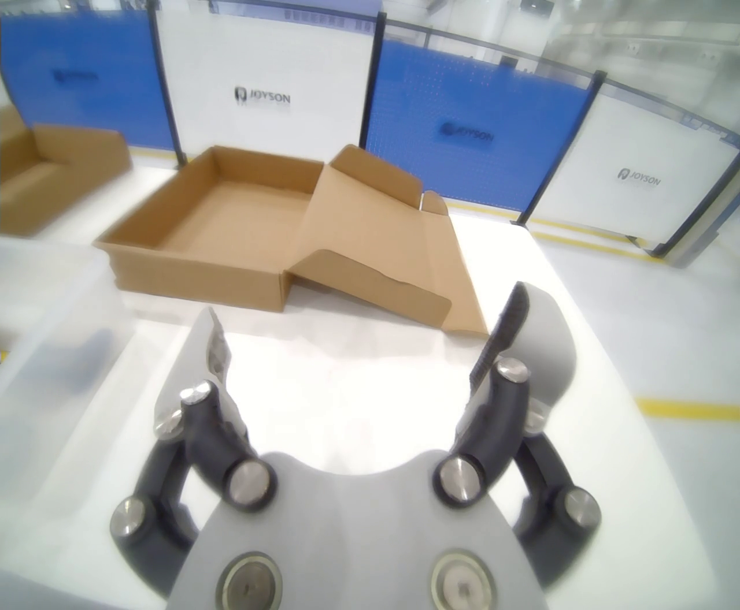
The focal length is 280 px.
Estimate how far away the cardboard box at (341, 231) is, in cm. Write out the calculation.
Actual span ≈ 48.9 cm
Edge pixels: (138, 208), (457, 245)
Apparent span = sqrt((457 - 138)^2 + (245 - 208)^2) = 321 px
Distance = focal length * actual span / apparent span = 280 * 48.9 / 321 = 42.7 cm
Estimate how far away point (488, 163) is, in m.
2.18
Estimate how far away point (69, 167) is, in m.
0.41
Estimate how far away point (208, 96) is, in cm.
199.0
